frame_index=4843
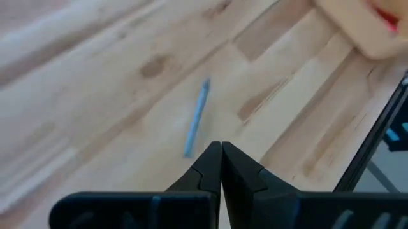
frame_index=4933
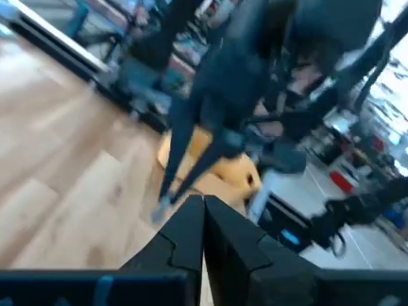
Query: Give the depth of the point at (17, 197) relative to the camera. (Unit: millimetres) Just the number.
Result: 302
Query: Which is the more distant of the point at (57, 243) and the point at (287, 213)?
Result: point at (287, 213)
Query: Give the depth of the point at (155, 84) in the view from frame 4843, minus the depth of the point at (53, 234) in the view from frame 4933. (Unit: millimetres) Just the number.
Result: -78
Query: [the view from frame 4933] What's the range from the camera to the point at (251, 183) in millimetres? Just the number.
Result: 609
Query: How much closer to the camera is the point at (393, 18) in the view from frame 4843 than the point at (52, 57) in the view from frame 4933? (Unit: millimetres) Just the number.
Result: 278
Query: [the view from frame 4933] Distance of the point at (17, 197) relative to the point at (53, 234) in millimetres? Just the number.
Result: 55
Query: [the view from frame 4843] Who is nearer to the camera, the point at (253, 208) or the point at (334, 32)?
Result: point at (253, 208)
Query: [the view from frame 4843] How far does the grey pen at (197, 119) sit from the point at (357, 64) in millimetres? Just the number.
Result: 274
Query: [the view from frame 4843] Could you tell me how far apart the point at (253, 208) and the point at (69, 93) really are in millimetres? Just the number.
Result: 204
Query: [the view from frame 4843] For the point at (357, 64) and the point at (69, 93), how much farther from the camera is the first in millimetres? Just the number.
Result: 120
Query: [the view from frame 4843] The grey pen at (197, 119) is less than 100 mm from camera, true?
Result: no
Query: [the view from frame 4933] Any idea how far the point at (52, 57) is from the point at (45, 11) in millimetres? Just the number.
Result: 3290
